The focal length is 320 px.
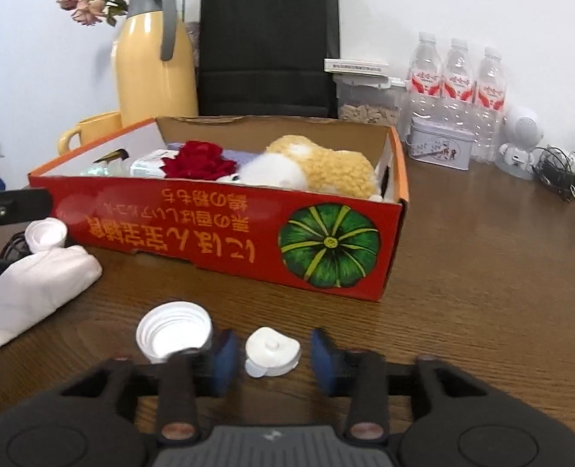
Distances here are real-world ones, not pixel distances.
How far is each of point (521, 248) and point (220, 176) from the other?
29.5 centimetres

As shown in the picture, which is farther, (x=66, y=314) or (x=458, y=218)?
(x=458, y=218)

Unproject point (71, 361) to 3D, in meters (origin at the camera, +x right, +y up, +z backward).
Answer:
(-0.128, -0.074, -0.147)

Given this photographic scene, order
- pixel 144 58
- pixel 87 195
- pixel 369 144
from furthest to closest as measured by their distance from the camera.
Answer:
pixel 144 58
pixel 369 144
pixel 87 195

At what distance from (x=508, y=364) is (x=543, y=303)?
0.087m

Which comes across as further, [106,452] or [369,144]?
[369,144]

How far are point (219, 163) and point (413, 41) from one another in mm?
504

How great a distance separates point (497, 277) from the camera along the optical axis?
0.728 feet

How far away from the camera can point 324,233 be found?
0.181m

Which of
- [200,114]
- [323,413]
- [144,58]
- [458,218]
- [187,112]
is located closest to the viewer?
[323,413]

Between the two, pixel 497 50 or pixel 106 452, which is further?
pixel 497 50

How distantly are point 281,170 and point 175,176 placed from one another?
3.26 inches

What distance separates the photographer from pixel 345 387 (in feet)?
0.290

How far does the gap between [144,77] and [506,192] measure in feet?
1.926

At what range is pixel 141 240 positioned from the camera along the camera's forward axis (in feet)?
0.747

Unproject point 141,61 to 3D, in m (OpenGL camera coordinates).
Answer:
(-0.227, 0.279, -0.422)

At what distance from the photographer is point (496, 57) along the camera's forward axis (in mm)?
428

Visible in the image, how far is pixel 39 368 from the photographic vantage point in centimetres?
13.9

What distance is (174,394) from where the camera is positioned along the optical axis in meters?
0.065

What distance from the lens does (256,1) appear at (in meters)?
0.462

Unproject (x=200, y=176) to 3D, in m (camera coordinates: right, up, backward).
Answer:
(-0.065, 0.044, -0.236)

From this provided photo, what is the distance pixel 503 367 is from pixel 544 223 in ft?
0.942

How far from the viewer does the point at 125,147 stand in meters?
0.365
